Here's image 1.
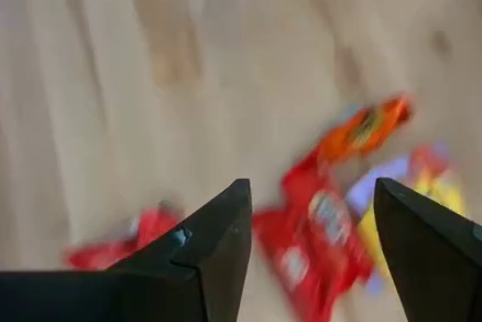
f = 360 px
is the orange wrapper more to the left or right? right
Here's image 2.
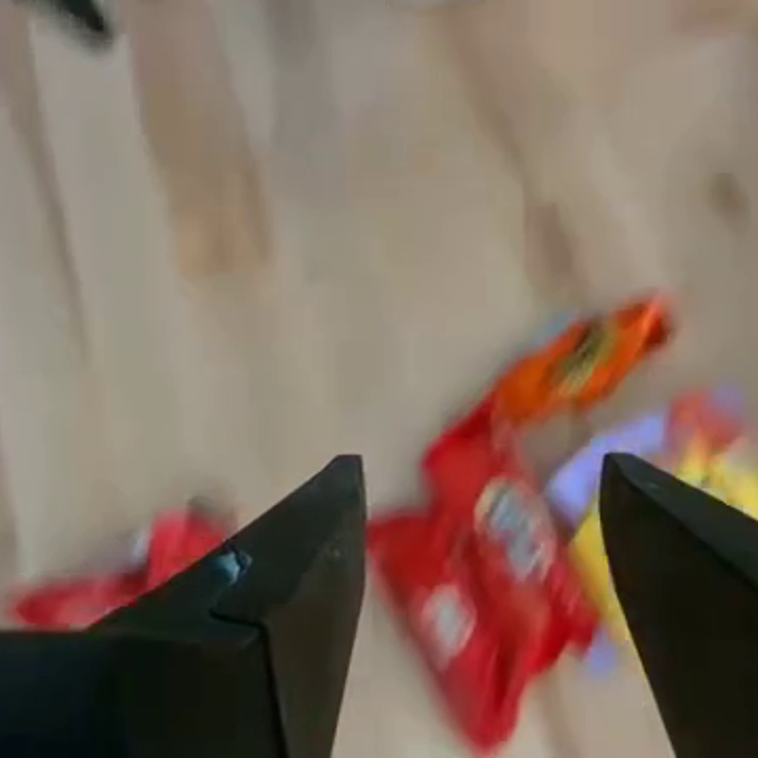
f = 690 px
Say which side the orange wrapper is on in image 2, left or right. right
